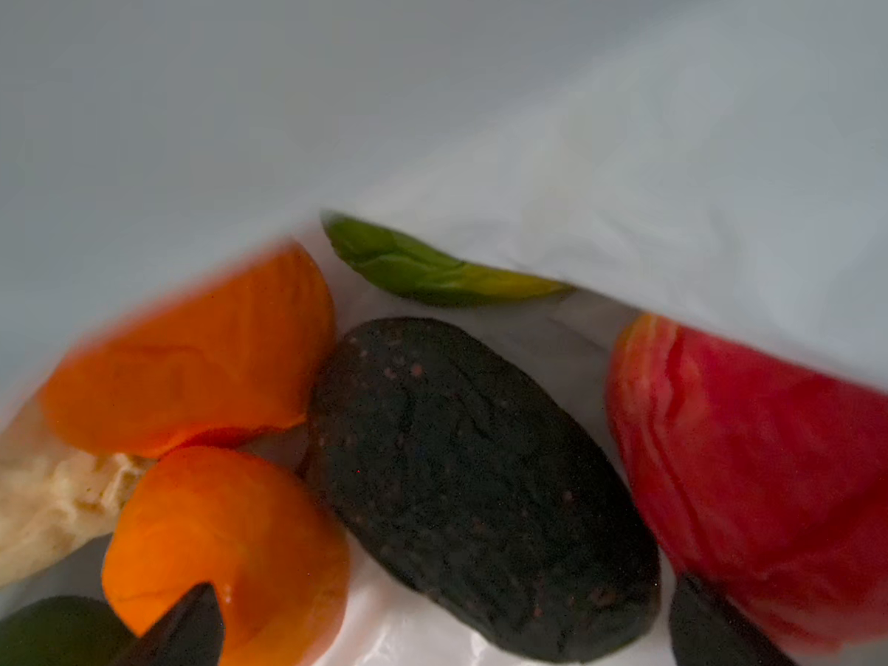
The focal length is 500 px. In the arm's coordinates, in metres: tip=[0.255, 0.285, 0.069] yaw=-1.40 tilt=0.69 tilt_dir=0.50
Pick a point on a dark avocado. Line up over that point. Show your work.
Dark avocado: at (483, 492)
Where the gripper would land: (443, 583)
Offset right in the image ~ 0.009 m
Offset up in the image ~ 0.018 m
Image right, in the arm's axes = (cos(yaw), sin(yaw)) = (cos(-1.40), sin(-1.40)) = (0.170, -0.985)
Image up, in the arm's axes = (-sin(yaw), cos(yaw)) = (0.985, 0.170)
Move = offset right * image right + offset up * image up = 0.009 * (0.170, -0.985) + 0.018 * (0.985, 0.170) = (0.019, -0.006) m
Goal = tip + move = (0.255, 0.285) + (0.019, -0.006) = (0.274, 0.279) m
Length of the move = sqrt(0.019**2 + (-0.006)**2) = 0.01992 m
Lined up already (within 0.02 m)? 0.01992 < 0.02, so yes
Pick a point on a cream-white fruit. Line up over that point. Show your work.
Cream-white fruit: at (3, 524)
Where the gripper would land: (443, 583)
Offset right in the image ~ -0.110 m
Offset up in the image ~ 0.007 m
Image right, in the arm's axes = (cos(yaw), sin(yaw)) = (cos(-1.40), sin(-1.40)) = (0.170, -0.985)
Image up, in the arm's axes = (-sin(yaw), cos(yaw)) = (0.985, 0.170)
Move = offset right * image right + offset up * image up = -0.110 * (0.170, -0.985) + 0.007 * (0.985, 0.170) = (-0.012, 0.110) m
Goal = tip + move = (0.255, 0.285) + (-0.012, 0.110) = (0.243, 0.395) m
Length of the move = sqrt((-0.012)**2 + 0.110**2) = 0.111 m
Lined up already (within 0.02 m)? 0.111 >= 0.02, so no
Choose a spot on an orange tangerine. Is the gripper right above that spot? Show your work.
Orange tangerine: at (231, 546)
Where the gripper would land: (443, 583)
Offset right in the image ~ -0.047 m
Offset up in the image ~ 0.005 m
Image right, in the arm's axes = (cos(yaw), sin(yaw)) = (cos(-1.40), sin(-1.40)) = (0.170, -0.985)
Image up, in the arm's axes = (-sin(yaw), cos(yaw)) = (0.985, 0.170)
Move = offset right * image right + offset up * image up = -0.047 * (0.170, -0.985) + 0.005 * (0.985, 0.170) = (-0.003, 0.047) m
Goal = tip + move = (0.255, 0.285) + (-0.003, 0.047) = (0.252, 0.332) m
Length of the move = sqrt((-0.003)**2 + 0.047**2) = 0.047 m
Lined up (within 0.02 m)? 0.047 >= 0.02, so no
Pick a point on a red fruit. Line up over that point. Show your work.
Red fruit: at (821, 483)
Where the gripper would land: (443, 583)
Offset right in the image ~ 0.066 m
Offset up in the image ~ 0.022 m
Image right, in the arm's axes = (cos(yaw), sin(yaw)) = (cos(-1.40), sin(-1.40)) = (0.170, -0.985)
Image up, in the arm's axes = (-sin(yaw), cos(yaw)) = (0.985, 0.170)
Move = offset right * image right + offset up * image up = 0.066 * (0.170, -0.985) + 0.022 * (0.985, 0.170) = (0.033, -0.061) m
Goal = tip + move = (0.255, 0.285) + (0.033, -0.061) = (0.288, 0.224) m
Length of the move = sqrt(0.033**2 + (-0.061)**2) = 0.069 m
Lined up already (within 0.02 m)? 0.069 >= 0.02, so no
